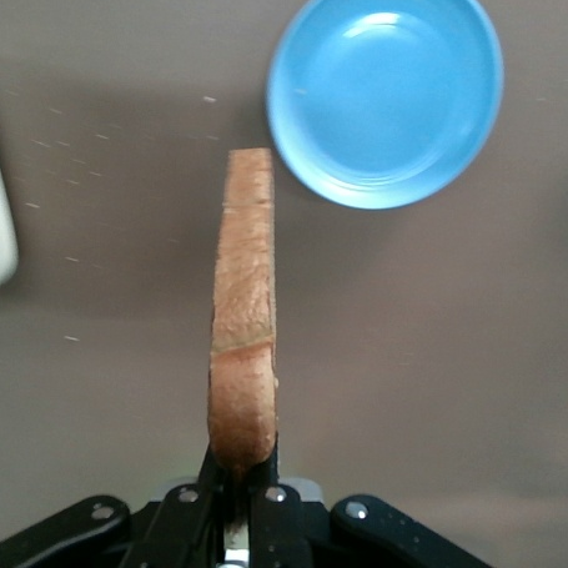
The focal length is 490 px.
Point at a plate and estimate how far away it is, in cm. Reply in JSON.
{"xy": [385, 84], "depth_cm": 42.4}
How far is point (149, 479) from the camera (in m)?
0.66
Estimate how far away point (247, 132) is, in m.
0.44
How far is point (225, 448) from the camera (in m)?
0.13
